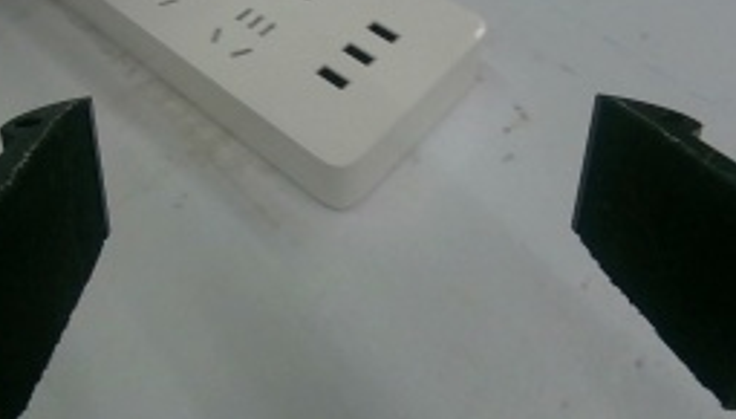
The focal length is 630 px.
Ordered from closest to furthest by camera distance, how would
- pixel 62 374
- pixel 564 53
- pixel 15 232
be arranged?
pixel 15 232 → pixel 62 374 → pixel 564 53

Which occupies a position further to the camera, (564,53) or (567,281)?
(564,53)

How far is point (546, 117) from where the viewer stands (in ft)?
0.82

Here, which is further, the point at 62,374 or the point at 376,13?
the point at 376,13

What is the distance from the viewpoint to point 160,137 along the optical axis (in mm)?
240

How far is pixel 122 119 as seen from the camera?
243mm

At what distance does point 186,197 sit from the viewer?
0.747 ft

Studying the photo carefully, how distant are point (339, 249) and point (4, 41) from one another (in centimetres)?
18.3

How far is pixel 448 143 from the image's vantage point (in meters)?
0.24

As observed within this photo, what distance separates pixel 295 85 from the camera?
0.22 metres

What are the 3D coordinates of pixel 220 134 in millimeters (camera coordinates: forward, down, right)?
(242, -30, -58)

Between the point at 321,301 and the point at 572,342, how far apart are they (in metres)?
0.08

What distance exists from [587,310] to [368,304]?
70 mm

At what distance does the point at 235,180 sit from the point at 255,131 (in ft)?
0.07

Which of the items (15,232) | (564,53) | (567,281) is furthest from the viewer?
(564,53)

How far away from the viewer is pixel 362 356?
204mm

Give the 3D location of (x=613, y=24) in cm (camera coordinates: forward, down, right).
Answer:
(27.6, -7.9, 10.4)

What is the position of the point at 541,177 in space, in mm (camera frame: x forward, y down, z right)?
(238, -12, 62)

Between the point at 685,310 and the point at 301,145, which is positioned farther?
the point at 301,145

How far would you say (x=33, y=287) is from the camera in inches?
3.18

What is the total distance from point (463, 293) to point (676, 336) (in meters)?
0.12

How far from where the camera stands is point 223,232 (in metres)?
0.22

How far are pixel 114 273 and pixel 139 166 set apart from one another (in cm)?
4.4
